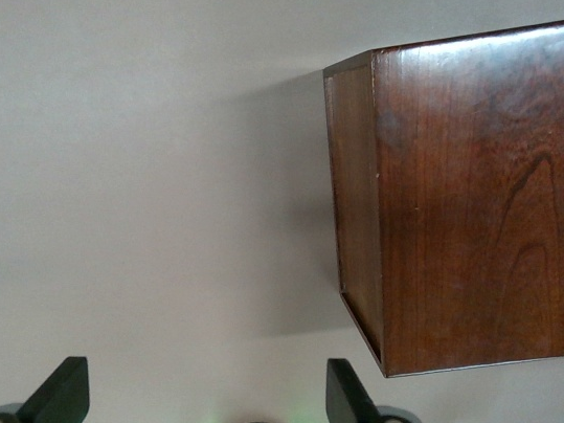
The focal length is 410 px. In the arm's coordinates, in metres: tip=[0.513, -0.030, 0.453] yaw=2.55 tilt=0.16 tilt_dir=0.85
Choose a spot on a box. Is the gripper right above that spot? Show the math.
Box: at (459, 200)
Where the gripper would land: (231, 191)
Gap right in the image ≈ 0.229 m
Gap up in the image ≈ 0.024 m (measured in the arm's xy plane; from this camera angle, the point appears below the landing spot)
Image right, in the arm's axes = (cos(yaw), sin(yaw)) = (cos(2.55), sin(2.55)) = (-0.830, 0.558)
Image up, in the arm's axes = (-sin(yaw), cos(yaw)) = (-0.558, -0.830)
Move = gap right × image right + gap up × image up = 0.229 × (-0.830, 0.558) + 0.024 × (-0.558, -0.830) = (-0.203, 0.108) m
Target = tip + move = (0.513, -0.030) + (-0.203, 0.108) = (0.310, 0.078) m
Distance to move = √((-0.203)² + 0.108²) = 0.230 m
Lined up (within 0.02 m)? 0.230 ≥ 0.02, so no
